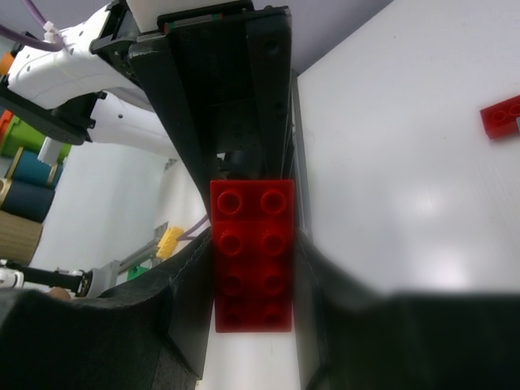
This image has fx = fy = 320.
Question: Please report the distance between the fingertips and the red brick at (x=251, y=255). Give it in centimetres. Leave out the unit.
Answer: 2.6

